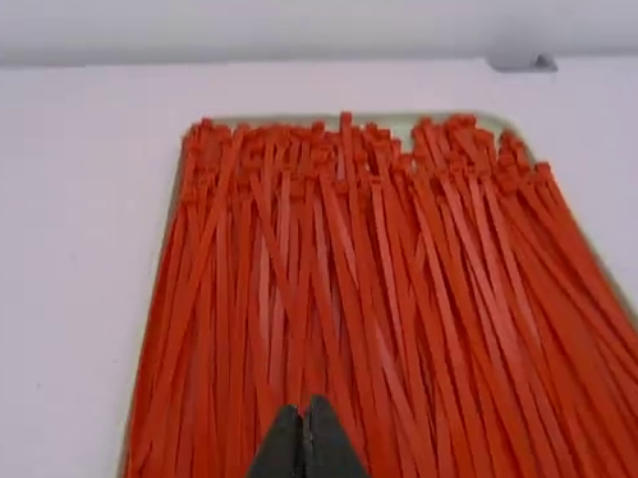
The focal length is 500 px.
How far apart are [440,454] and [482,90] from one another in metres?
0.362

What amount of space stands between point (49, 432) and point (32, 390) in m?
0.026

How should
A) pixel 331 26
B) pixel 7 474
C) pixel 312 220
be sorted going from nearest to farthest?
pixel 7 474, pixel 312 220, pixel 331 26

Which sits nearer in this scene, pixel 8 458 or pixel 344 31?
pixel 8 458

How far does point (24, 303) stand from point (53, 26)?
34.0cm

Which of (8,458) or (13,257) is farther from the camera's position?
(13,257)

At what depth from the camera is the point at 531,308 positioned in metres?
0.275

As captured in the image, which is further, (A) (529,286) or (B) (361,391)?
(A) (529,286)

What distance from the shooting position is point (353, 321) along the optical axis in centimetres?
26.1

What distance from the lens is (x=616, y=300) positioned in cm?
28.1

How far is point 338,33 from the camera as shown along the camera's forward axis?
0.514 m

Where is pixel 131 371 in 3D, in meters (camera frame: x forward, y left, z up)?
(0.243, 0.093, -0.066)

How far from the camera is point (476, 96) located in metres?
0.464

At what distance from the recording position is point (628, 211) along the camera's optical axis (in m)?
0.351

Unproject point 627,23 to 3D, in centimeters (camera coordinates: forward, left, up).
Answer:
(53.2, -32.2, 22.5)

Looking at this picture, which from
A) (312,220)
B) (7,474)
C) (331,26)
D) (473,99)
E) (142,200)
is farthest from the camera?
(331,26)

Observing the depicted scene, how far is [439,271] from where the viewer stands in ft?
0.942

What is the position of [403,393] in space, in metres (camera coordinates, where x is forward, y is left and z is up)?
(0.234, -0.039, -0.072)

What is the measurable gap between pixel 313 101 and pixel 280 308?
24.0cm

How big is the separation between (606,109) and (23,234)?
18.96 inches

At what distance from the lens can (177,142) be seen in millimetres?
390

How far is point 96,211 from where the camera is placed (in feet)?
1.081

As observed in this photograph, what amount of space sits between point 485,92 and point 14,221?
40.6cm
